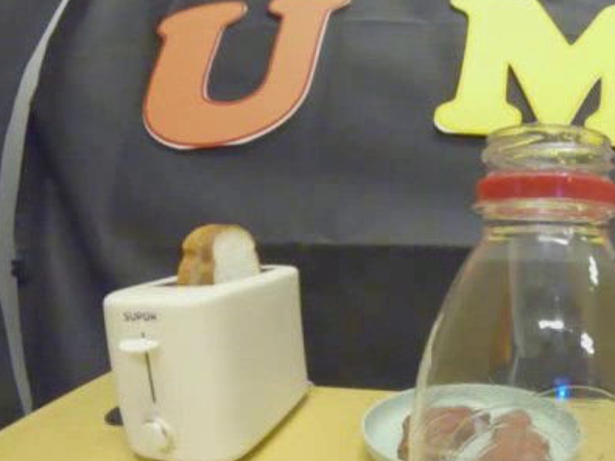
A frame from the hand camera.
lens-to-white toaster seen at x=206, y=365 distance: 40 centimeters
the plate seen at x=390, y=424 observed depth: 44 centimeters
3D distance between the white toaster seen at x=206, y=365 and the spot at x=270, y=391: 11 centimeters
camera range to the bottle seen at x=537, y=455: 8 centimeters
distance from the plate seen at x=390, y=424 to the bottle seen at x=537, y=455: 39 centimeters
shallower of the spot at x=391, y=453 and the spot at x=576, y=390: the spot at x=576, y=390
